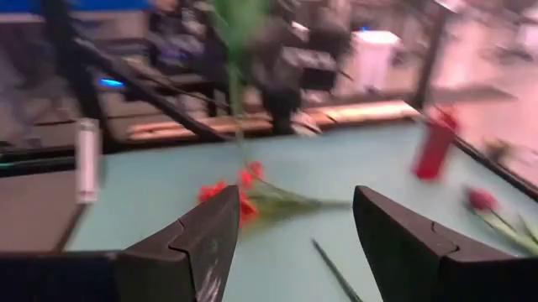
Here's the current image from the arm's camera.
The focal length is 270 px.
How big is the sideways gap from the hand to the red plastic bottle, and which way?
Right by 275 millimeters
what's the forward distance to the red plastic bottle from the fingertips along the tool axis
351 millimeters
